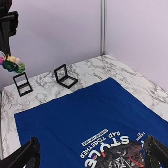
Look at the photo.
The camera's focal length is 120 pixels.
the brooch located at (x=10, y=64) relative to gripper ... Left: 175 millimetres, up: 27 millimetres, forward: 164 millimetres
